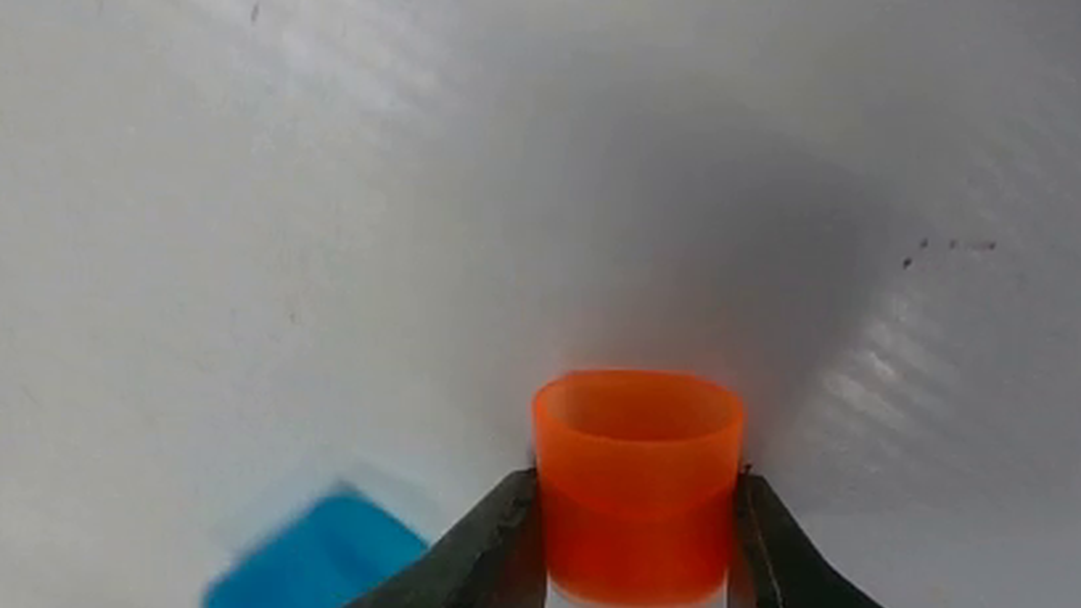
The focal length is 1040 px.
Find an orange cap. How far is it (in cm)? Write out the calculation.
Location: (638, 448)
Edges: (543, 491), (730, 491)
Apparent size = 730 - 543 = 187 px
True size ≈ 2.5 cm
Distance from the camera = focal length * true size / apparent size = 1040 * 2.5 / 187 = 13.9 cm
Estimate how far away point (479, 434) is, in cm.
14.5
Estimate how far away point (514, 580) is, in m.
0.120
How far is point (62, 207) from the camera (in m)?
0.127
